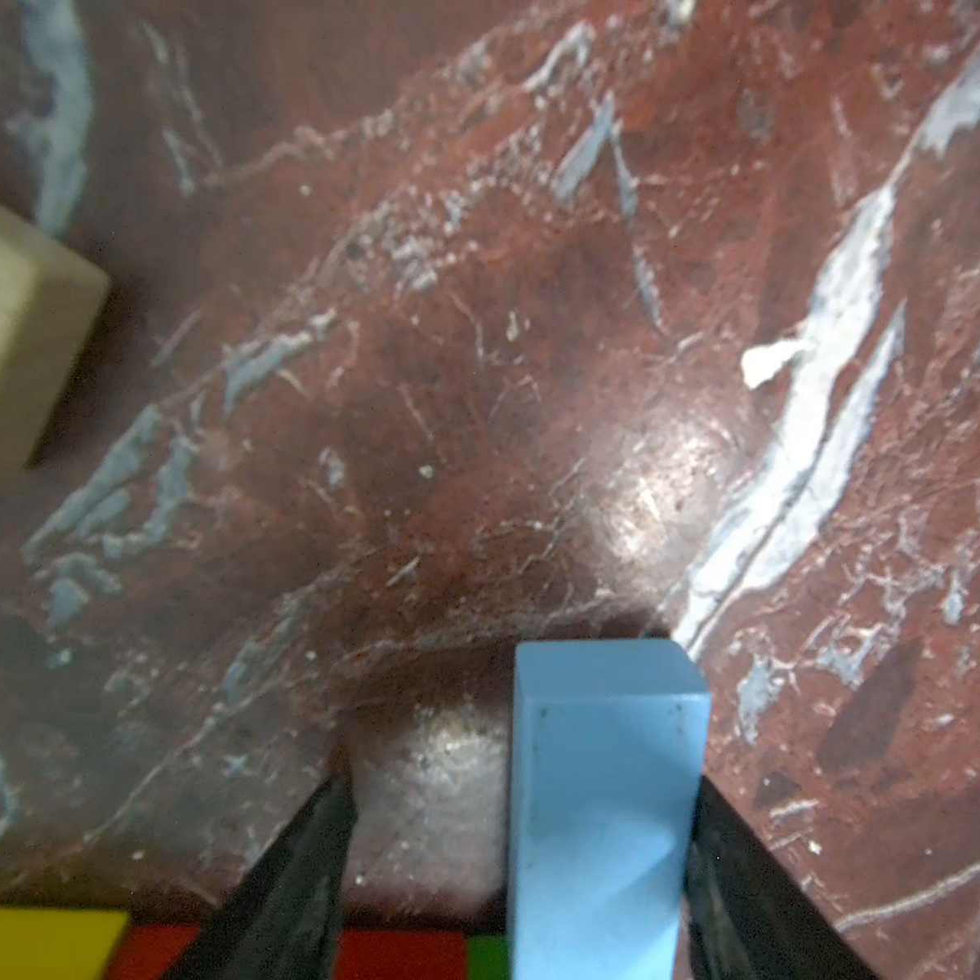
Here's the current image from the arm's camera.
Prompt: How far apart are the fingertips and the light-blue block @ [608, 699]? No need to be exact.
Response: 0.03 m

